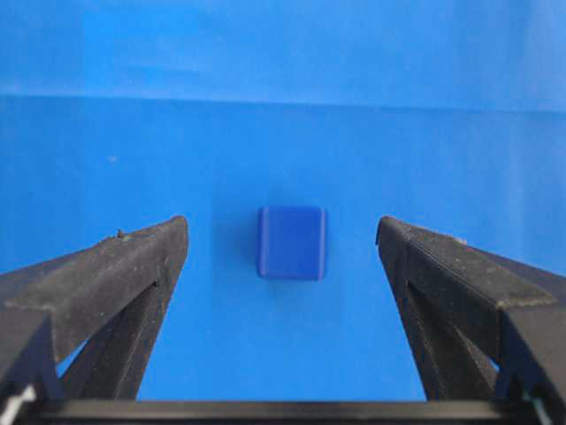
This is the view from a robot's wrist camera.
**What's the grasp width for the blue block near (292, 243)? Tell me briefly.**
For the blue block near (292, 243), the width is 3.7 cm.

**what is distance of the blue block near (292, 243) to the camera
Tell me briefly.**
Looking through the camera, the blue block near (292, 243) is about 31.2 cm away.

